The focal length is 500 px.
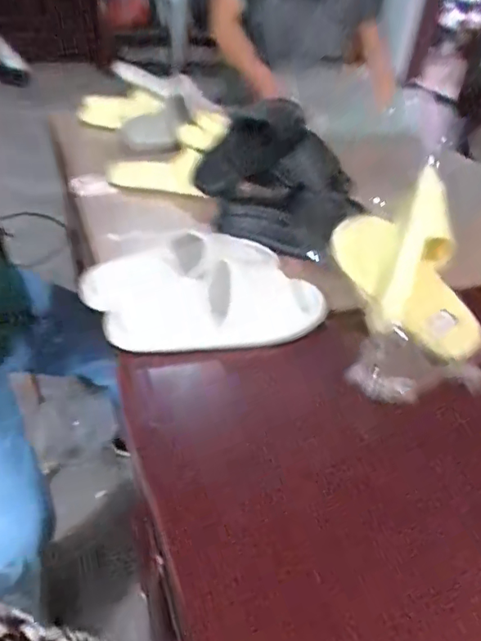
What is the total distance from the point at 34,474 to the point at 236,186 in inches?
26.56

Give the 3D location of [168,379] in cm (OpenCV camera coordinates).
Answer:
(-14.4, 12.0, 100.2)

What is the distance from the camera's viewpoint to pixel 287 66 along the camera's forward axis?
1737mm

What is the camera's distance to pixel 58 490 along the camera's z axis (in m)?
1.38

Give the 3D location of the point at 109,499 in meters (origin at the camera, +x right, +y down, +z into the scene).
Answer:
(-0.352, 0.479, 1.331)

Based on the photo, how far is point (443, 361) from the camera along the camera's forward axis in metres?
0.57

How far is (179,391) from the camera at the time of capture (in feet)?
3.36

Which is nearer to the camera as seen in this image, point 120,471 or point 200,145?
point 200,145

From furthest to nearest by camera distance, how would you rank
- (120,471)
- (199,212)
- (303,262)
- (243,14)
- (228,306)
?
1. (243,14)
2. (120,471)
3. (199,212)
4. (303,262)
5. (228,306)

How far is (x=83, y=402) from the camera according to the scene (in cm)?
145.3

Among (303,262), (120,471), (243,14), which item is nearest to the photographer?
(303,262)

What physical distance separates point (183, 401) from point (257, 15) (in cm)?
121.8

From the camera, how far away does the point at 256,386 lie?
39.27 inches

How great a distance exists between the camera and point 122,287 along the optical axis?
732mm

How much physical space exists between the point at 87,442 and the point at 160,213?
76.3 cm

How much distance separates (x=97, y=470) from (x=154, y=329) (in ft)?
2.59

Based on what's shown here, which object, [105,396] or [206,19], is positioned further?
[206,19]

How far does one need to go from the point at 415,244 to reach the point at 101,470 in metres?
1.11

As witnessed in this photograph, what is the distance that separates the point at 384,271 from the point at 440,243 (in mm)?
93

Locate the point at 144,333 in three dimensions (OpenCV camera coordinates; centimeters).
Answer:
(-14.6, 2.1, 75.6)

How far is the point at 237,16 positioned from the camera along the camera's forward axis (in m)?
1.58

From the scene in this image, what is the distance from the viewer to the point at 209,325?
75.3 centimetres

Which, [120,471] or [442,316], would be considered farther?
[120,471]
